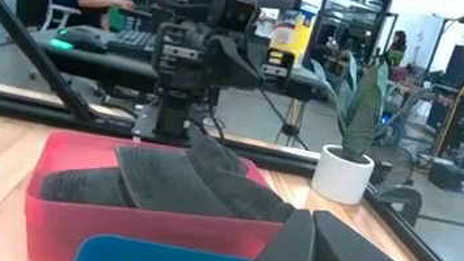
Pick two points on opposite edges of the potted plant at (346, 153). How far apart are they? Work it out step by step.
Real size ≈ 19.6 cm
Endpoints: (345, 202), (349, 87)
Size in pixels = √((349 − 345)² + (202 − 87)²) = 115 px
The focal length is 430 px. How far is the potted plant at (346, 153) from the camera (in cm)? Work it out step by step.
Depth = focal length × real size / size in pixels = 430 × 19.6 / 115 = 73.3 cm
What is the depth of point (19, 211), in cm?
43.9
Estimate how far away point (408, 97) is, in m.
4.360
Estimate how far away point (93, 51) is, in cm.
106.0
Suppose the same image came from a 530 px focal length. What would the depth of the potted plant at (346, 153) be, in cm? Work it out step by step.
Depth = focal length × real size / size in pixels = 530 × 19.6 / 115 = 90.3 cm
